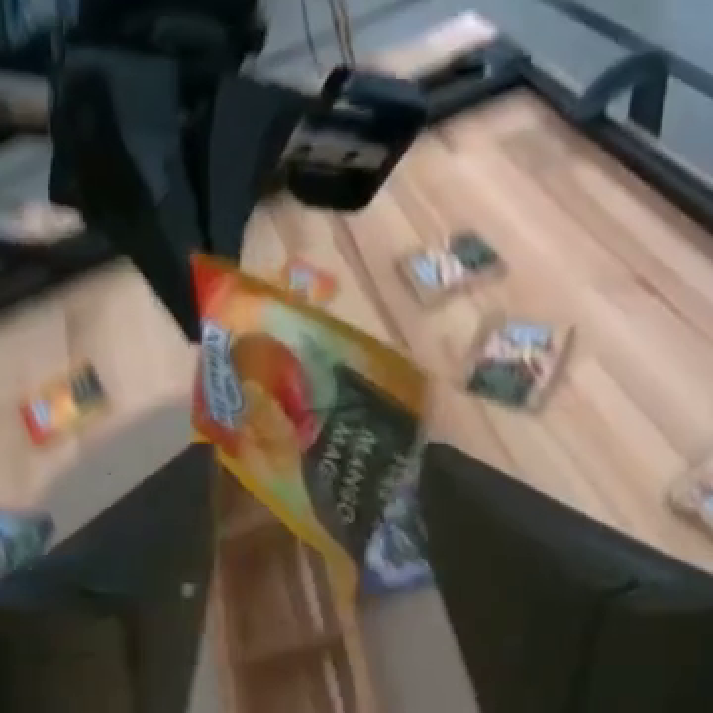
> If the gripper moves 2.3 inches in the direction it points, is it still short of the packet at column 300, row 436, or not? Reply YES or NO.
NO
